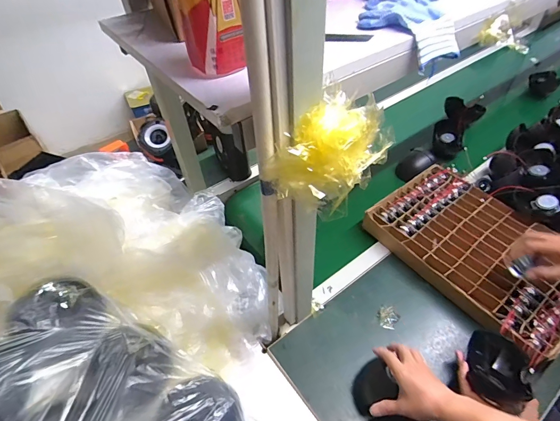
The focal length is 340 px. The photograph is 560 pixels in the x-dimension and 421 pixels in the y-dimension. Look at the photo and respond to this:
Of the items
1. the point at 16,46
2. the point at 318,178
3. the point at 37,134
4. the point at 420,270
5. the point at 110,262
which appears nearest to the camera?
the point at 318,178

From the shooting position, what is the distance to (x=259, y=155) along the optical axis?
37.6cm

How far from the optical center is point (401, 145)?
40.40 inches

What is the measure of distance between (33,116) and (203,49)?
2.43m

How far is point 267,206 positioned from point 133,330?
0.32 m

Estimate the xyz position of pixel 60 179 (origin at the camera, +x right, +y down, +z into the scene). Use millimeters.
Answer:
(-560, -79, 872)

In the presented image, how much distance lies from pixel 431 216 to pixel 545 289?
272mm

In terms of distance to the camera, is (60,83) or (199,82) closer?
(199,82)

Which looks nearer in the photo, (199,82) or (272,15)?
(272,15)

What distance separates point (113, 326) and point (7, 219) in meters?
0.23

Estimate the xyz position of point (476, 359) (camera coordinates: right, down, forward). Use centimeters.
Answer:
(34.7, 26.3, 58.6)

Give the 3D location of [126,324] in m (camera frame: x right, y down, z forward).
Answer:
(-0.250, 0.186, 0.553)

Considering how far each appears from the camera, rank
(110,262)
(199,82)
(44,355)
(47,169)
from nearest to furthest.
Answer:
1. (199,82)
2. (44,355)
3. (110,262)
4. (47,169)

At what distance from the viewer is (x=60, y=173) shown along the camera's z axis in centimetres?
87.4

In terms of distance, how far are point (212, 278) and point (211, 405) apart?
0.842 feet

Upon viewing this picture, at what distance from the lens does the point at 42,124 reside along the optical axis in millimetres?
2240

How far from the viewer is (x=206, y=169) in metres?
0.94

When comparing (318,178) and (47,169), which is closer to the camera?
(318,178)

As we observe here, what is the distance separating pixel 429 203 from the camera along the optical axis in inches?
33.89

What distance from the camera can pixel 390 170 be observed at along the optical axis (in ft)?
3.38

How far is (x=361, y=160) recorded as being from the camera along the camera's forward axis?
13.28 inches

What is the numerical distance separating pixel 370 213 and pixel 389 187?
222mm

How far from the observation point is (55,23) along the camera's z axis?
204.0cm
